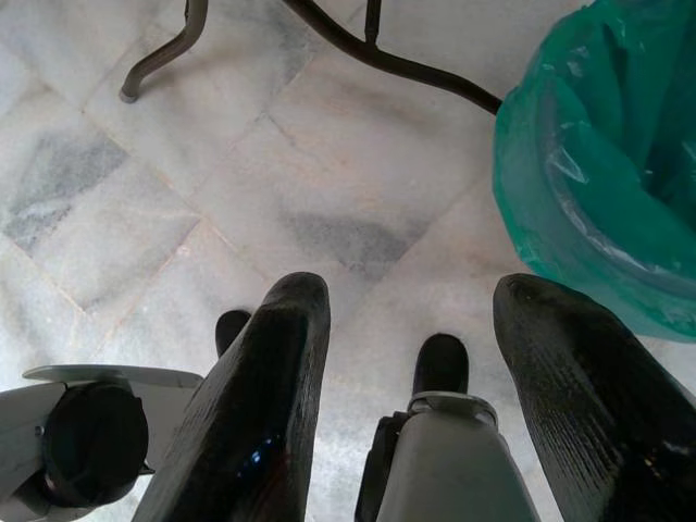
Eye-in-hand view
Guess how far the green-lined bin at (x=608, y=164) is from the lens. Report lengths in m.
approximately 0.346 m
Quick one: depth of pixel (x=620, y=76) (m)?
approximately 0.369 m
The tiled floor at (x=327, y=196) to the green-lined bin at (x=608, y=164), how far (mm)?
approximately 400 mm
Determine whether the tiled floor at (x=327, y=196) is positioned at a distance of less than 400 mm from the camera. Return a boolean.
false
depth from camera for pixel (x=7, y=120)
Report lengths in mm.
approximately 794 mm
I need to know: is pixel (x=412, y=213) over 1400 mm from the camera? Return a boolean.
false
